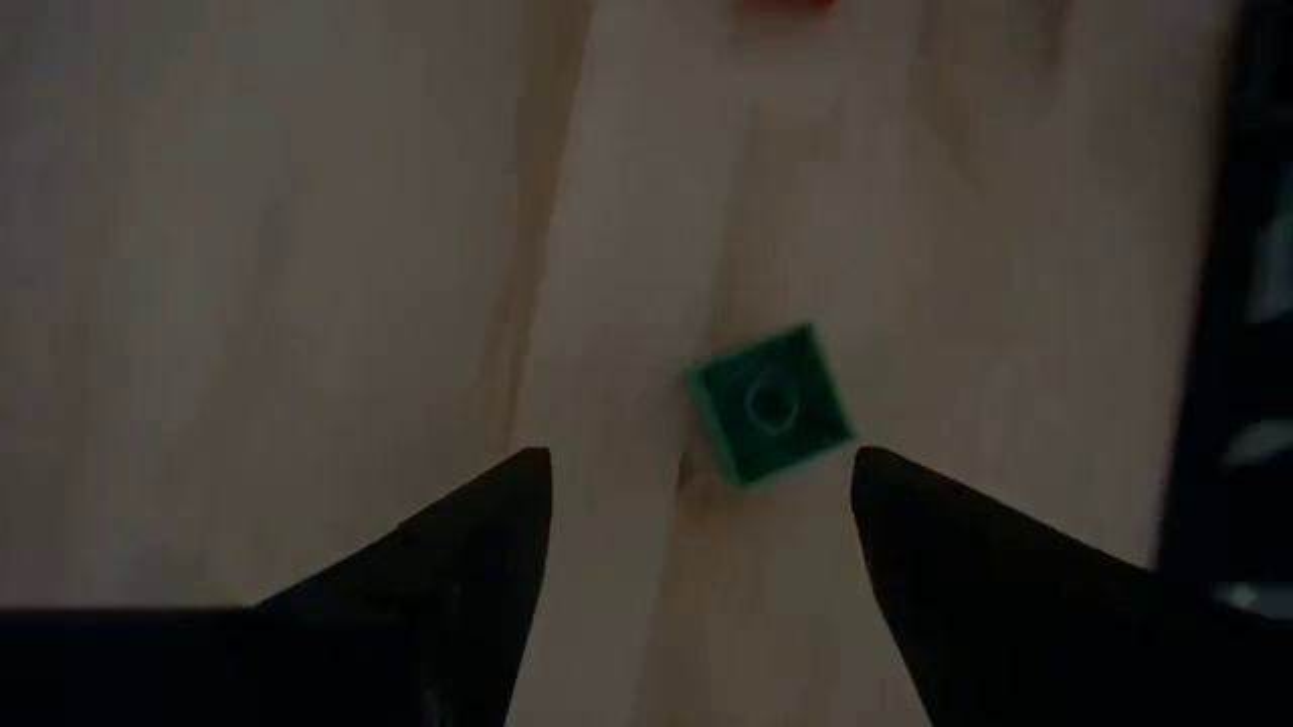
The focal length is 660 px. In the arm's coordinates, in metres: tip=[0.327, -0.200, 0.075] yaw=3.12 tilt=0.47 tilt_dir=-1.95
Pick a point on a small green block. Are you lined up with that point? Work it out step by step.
Small green block: at (760, 386)
Spot straight below the gripper: (641, 461)
Error right in the picture ≈ 0.025 m
Error up in the picture ≈ 0.019 m
Picture right, in the arm's axes = (cos(yaw), sin(yaw)) = (cos(3.12), sin(3.12)) = (-1.000, 0.022)
Picture up, in the arm's axes = (-sin(yaw), cos(yaw)) = (-0.022, -1.000)
Move = error right · picture right + error up · picture up = 0.025 · (-1.000, 0.022) + 0.019 · (-0.022, -1.000) = (-0.025, -0.018) m
Target = tip + move = (0.327, -0.200) + (-0.025, -0.018) = (0.302, -0.218) m
Distance to move = √((-0.025)² + (-0.018)²) = 0.031 m
Lined up (within 0.02 m)? 0.031 ≥ 0.02, so no
